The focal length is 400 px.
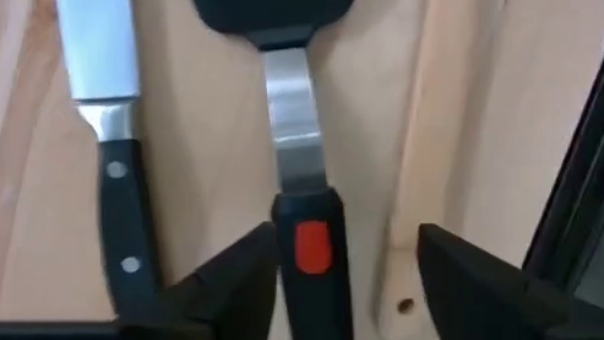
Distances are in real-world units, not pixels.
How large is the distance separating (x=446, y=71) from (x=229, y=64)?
8.7 cm

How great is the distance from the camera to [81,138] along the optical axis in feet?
0.527

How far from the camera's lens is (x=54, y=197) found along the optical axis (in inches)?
6.42

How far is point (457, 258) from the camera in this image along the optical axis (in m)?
0.079

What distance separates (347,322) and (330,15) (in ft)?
0.389

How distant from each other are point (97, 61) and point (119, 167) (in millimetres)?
40

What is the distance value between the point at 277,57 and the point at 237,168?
0.156ft

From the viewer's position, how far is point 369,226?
0.170 m

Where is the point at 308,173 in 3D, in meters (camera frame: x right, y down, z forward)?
(0.002, 0.001, 0.147)

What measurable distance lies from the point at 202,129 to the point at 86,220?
6.2 centimetres

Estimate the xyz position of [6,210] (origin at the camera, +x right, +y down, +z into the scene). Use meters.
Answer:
(-0.121, 0.017, 0.163)

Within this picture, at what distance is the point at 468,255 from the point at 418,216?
8.7 centimetres

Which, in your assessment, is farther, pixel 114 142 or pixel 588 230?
pixel 588 230

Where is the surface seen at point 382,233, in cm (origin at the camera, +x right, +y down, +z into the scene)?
(3.5, 2.8, 17.0)

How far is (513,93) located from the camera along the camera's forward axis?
0.541ft

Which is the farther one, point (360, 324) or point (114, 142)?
point (360, 324)

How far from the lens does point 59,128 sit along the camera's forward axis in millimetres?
160

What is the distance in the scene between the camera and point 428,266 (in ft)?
0.316

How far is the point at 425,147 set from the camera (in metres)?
0.164

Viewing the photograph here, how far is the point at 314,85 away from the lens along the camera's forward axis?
16.1cm
